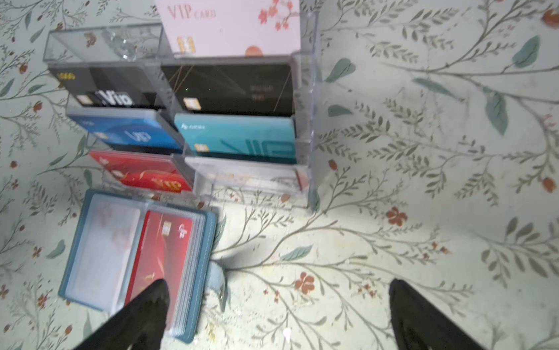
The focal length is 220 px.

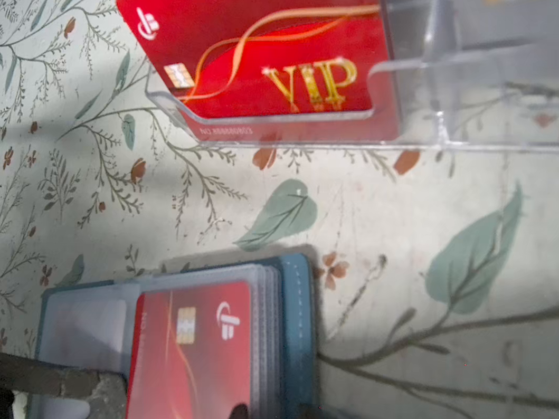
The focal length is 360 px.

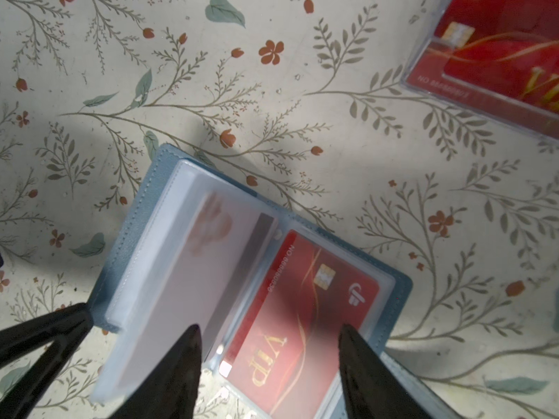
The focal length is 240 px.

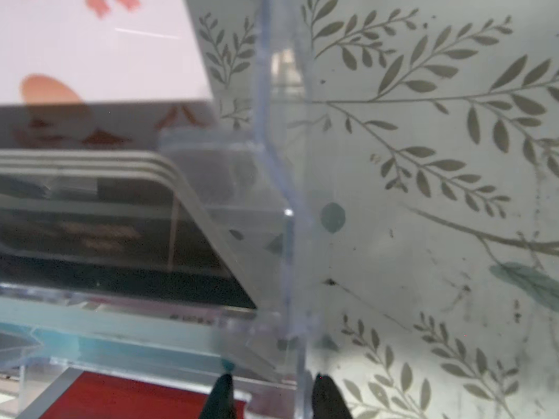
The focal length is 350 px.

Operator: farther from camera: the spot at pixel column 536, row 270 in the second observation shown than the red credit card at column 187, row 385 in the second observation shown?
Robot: No
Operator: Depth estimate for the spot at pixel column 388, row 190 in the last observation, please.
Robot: About 12.7 cm
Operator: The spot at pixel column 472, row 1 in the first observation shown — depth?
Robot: About 19.6 cm
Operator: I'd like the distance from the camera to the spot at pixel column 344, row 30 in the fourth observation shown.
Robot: About 13.4 cm
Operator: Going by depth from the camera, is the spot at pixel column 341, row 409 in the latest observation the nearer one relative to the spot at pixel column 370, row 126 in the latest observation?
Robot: Yes
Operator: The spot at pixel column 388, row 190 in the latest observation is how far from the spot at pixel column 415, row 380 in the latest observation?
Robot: About 6.1 cm
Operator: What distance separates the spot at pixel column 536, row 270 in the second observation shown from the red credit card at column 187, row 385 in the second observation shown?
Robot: About 10.0 cm
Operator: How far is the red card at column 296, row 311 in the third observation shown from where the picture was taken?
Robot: About 13.0 cm
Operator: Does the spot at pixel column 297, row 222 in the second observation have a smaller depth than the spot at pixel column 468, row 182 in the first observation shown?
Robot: Yes
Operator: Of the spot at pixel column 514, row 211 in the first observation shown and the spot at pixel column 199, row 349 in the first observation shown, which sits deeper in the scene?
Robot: The spot at pixel column 199, row 349 in the first observation shown
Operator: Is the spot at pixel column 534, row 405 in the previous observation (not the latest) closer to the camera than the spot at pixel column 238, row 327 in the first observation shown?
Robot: Yes
